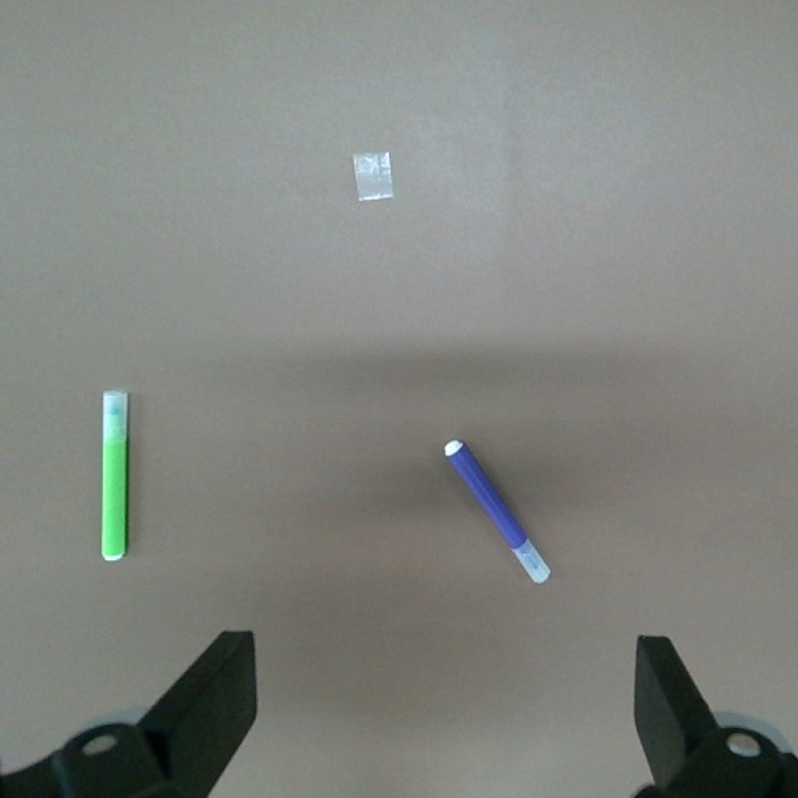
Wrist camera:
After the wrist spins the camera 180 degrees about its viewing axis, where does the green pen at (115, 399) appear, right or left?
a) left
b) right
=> b)
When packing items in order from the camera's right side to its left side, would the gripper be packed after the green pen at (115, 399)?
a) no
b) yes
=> a)
